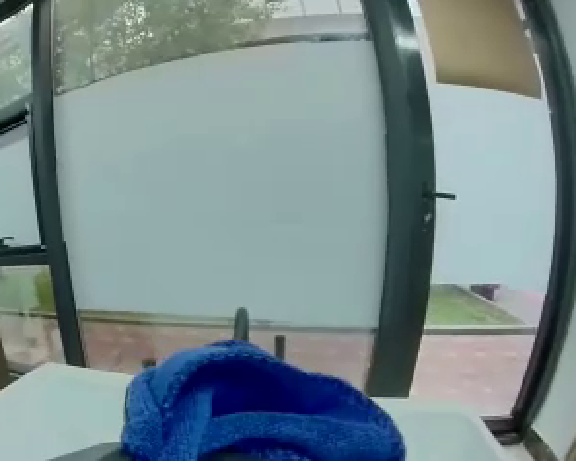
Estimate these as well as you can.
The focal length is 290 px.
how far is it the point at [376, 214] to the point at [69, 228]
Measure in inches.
The distance of the point at [376, 214] from the point at [69, 228] is about 51.1in.
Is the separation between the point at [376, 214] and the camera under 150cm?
Yep
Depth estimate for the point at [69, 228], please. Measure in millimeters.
The camera is separated from the point at [69, 228] by 1106mm.
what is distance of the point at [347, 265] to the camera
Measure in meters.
From the lens, the point at [347, 265] is about 1.133m away.
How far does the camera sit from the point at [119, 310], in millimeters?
Relative to the camera, the point at [119, 310] sits at a depth of 1121mm.
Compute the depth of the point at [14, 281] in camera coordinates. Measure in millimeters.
The distance from the camera to the point at [14, 281] is 1134mm.
